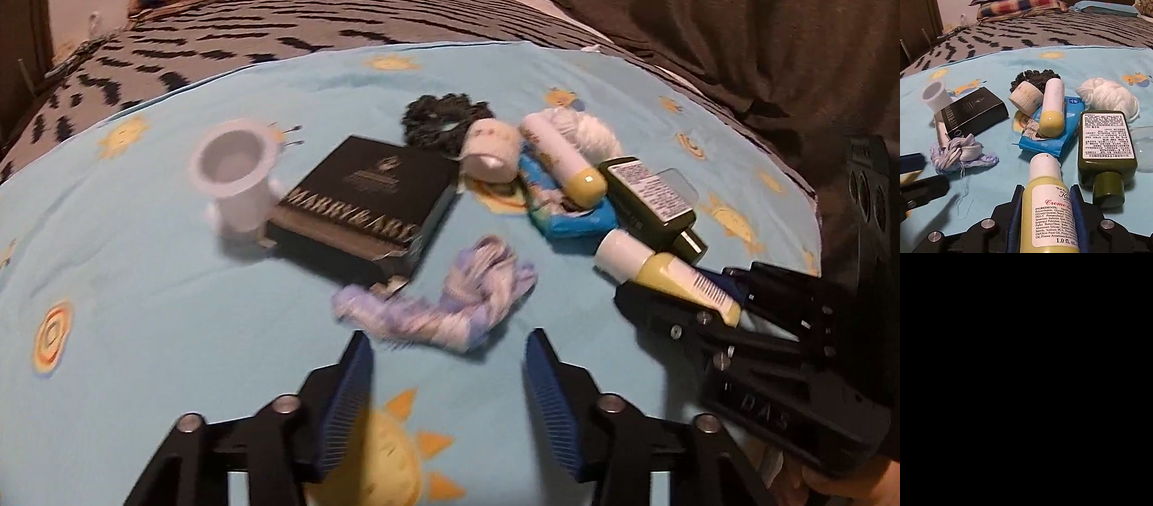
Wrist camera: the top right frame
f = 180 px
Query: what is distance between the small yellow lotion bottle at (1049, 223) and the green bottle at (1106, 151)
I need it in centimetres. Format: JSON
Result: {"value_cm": 6.1}
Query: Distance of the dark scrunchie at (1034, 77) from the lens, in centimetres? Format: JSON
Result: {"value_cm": 24.5}
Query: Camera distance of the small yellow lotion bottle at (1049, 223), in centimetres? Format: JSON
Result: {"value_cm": 7.6}
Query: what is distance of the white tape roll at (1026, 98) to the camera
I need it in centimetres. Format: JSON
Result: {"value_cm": 18.1}
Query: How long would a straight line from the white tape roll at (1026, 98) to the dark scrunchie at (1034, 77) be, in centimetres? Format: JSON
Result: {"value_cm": 7.8}
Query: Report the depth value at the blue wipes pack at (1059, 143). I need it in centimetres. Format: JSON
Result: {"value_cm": 14.4}
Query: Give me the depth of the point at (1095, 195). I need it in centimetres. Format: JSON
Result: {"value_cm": 9.4}
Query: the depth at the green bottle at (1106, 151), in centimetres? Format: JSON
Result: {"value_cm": 10.8}
